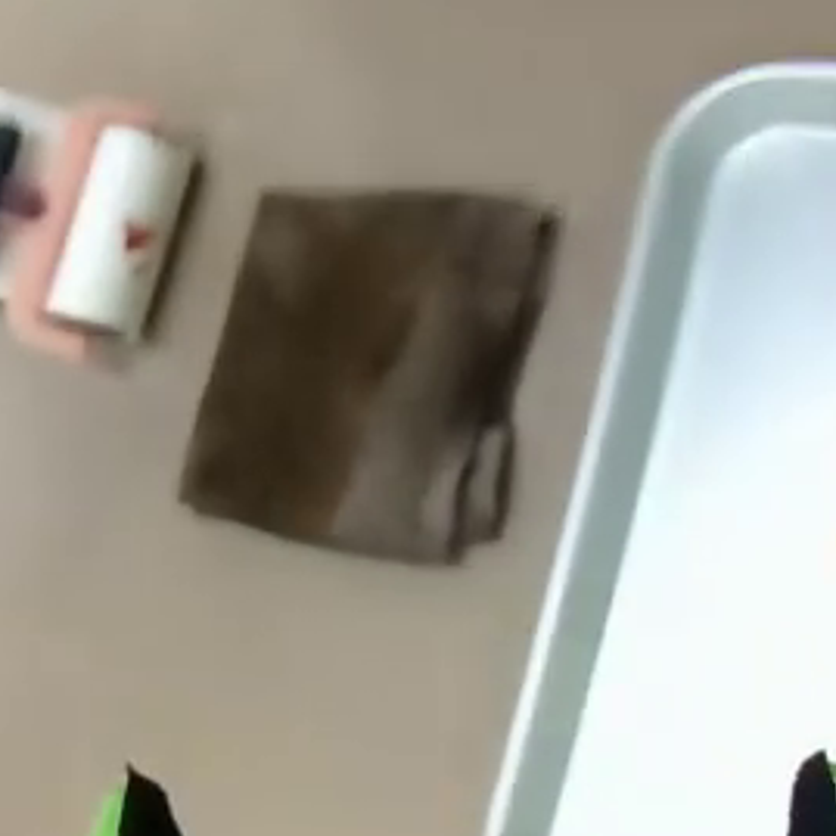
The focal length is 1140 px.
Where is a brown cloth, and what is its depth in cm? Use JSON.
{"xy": [380, 327], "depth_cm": 49.3}
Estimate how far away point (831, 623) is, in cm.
38.2
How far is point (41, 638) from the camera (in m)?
0.580
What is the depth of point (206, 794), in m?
0.504
